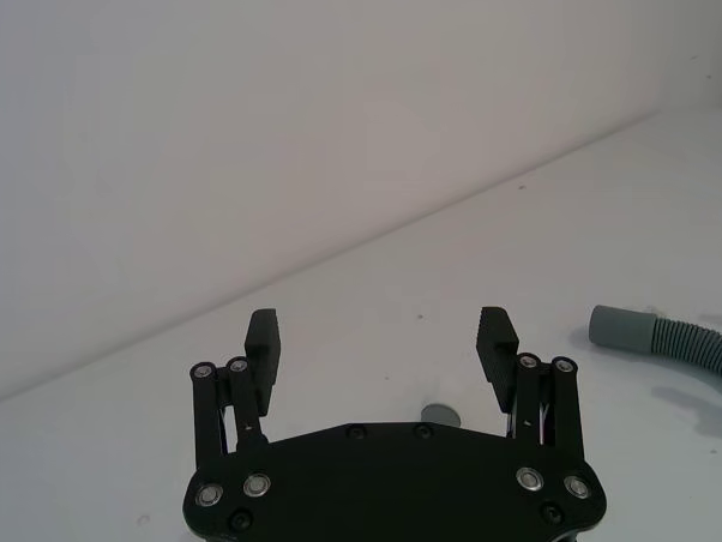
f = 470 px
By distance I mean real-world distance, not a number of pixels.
What distance separates pixel (280,179) from pixel (179,44)? Reply in plain English.
The actual distance between pixel (280,179) and pixel (179,44) is close to 15.1 cm.
Say whether pixel (337,34) is located less than 20 cm from the camera that shot this. Answer yes or no.
No.
Straight-line distance, pixel (156,465) to pixel (444,86)? Reply in plain English.
Measured point to point, pixel (156,465) and pixel (444,86) are 48.4 cm apart.
How much is the distance from pixel (667,26) to pixel (337,34)? Reply in plain English.
Pixel (337,34) lies at a distance from pixel (667,26) of about 59.8 cm.
In this picture, how far from the camera is pixel (444,86)? Reply in plain English.
Pixel (444,86) is at a depth of 55.3 cm.
Tell me how far into the scene pixel (304,220) sits, measured from the camera. Reply in plain English.
Relative to the camera, pixel (304,220) sits at a depth of 52.0 cm.
which is deeper pixel (667,26) or pixel (156,465)
Reply in plain English.
Given pixel (667,26) and pixel (156,465), the farther one from the lens is pixel (667,26).
